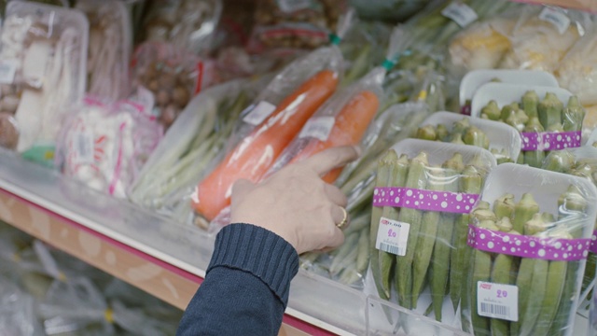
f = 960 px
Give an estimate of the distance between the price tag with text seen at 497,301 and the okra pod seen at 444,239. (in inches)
3.4

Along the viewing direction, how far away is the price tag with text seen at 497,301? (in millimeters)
844

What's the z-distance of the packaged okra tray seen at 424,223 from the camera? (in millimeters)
907

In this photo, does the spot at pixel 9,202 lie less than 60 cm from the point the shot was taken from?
no

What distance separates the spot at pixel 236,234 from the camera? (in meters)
0.914

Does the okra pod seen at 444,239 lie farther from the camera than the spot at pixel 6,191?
no

